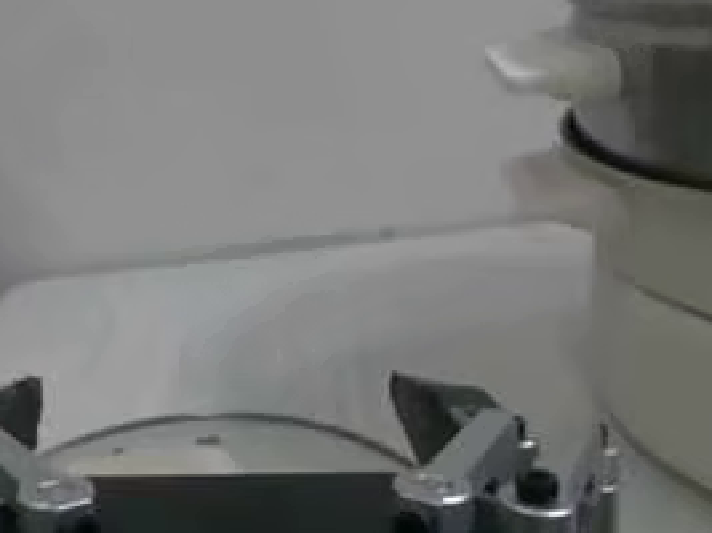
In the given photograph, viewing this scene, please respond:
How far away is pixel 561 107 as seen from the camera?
2.417ft

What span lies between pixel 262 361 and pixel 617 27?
303mm

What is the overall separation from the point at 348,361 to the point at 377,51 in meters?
0.269

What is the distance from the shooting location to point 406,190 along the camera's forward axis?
753 millimetres

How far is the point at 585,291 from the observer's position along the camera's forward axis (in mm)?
633

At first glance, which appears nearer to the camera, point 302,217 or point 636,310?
point 636,310

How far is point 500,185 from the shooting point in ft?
2.492

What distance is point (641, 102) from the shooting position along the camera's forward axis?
384mm

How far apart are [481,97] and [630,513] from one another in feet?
1.277

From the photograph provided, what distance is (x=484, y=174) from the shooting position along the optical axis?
0.754 m

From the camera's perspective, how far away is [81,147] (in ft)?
2.336

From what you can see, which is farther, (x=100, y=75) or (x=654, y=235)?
(x=100, y=75)

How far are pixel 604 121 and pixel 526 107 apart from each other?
32.9cm

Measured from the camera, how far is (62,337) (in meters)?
0.632

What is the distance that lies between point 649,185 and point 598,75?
0.051 meters

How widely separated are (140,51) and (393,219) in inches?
10.03

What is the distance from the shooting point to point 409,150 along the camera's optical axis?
29.16 inches

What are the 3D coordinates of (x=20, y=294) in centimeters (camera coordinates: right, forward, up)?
(-28.8, 71.8, -2.6)

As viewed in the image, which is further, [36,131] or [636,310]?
[36,131]

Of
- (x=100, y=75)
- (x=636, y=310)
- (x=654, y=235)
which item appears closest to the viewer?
(x=654, y=235)

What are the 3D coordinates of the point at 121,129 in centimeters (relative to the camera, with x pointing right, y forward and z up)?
(-19.7, 70.9, 11.5)

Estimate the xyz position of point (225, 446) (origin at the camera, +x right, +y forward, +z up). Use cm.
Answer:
(-7.3, 48.5, -9.8)

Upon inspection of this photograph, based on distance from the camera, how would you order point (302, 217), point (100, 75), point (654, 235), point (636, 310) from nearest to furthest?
point (654, 235) < point (636, 310) < point (100, 75) < point (302, 217)
